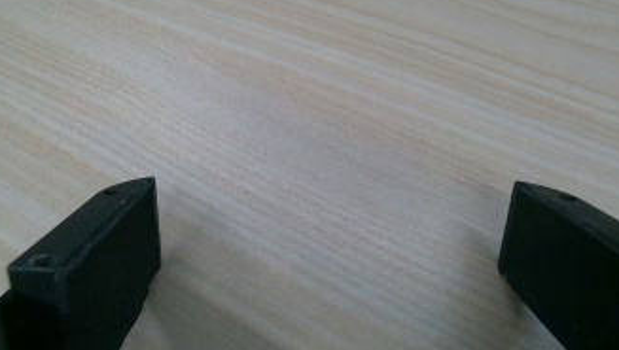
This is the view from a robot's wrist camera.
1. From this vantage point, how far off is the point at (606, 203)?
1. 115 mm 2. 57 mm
1
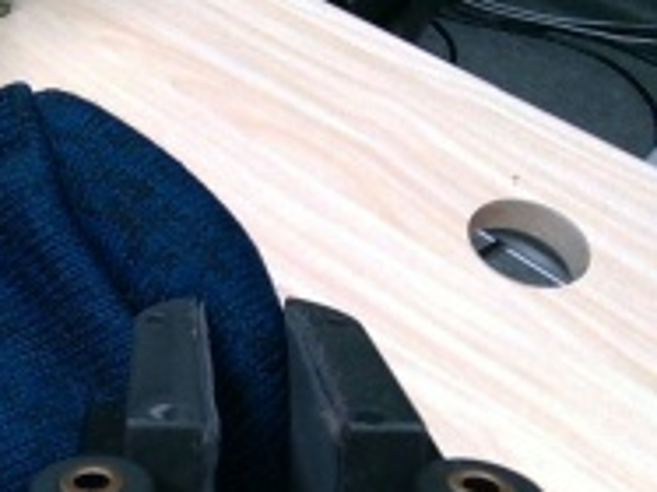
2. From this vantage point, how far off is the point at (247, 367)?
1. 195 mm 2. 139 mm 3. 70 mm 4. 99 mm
4
